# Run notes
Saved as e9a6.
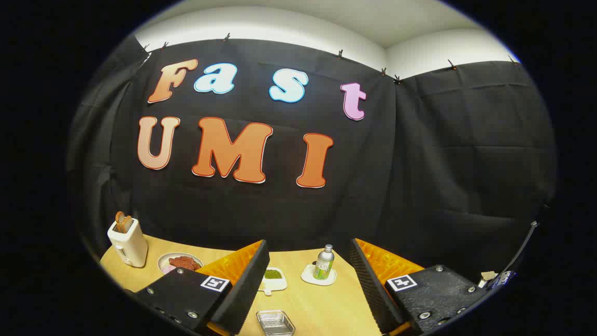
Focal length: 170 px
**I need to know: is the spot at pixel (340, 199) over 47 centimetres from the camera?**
Yep

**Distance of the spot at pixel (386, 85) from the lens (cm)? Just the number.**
87.7

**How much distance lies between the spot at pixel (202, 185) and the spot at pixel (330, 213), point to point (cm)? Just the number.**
65.9

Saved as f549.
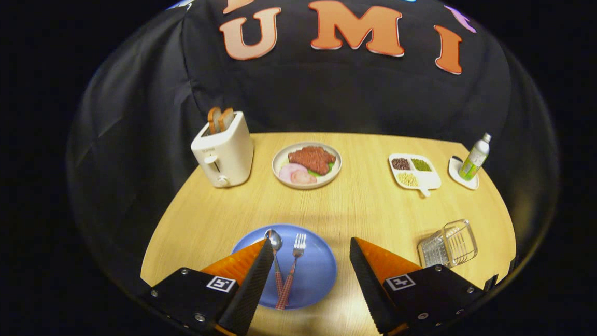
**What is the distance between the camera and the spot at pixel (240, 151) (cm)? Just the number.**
45.4

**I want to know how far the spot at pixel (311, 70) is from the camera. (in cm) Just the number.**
53.8

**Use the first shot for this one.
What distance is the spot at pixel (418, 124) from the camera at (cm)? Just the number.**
75.9

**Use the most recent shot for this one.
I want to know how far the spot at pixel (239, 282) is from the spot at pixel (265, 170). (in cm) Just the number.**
47.9

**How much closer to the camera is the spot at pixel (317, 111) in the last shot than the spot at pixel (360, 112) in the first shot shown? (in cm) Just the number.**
17.9

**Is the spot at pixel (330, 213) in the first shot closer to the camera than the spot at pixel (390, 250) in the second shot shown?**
Nope

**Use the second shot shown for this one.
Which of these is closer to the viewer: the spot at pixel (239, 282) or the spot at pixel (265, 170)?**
spot at pixel (239, 282)

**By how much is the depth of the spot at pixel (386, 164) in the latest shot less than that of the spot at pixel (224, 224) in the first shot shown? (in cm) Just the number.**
22.4

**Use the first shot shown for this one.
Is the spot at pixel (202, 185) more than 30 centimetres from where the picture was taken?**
Yep

